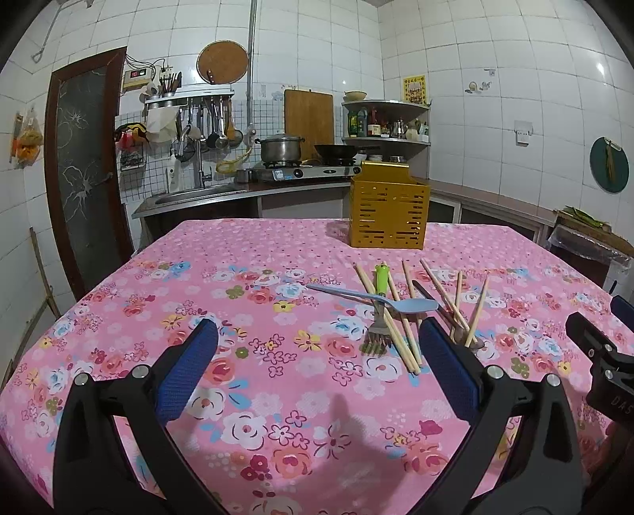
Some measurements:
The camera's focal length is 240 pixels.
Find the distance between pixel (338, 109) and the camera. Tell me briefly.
About 182.4 cm from the camera.
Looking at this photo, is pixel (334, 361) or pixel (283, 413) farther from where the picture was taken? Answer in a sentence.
Pixel (334, 361) is more distant.
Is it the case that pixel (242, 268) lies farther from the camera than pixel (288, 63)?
no
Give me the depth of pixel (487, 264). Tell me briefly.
About 39.3 cm from the camera.
